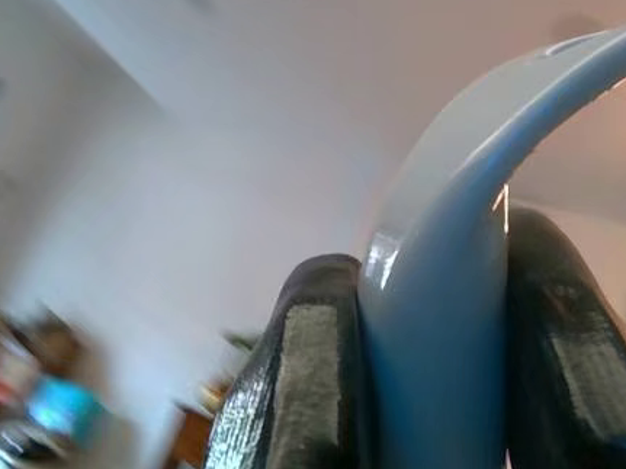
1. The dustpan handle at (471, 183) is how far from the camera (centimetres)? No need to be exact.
7
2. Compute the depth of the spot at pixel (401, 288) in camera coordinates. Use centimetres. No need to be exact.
7
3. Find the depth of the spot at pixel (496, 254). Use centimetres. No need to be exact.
7
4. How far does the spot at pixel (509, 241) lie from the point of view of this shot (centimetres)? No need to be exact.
8
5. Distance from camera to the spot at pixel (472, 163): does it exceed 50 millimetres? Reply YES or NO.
YES.
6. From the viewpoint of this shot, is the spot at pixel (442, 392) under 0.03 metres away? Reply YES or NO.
NO.
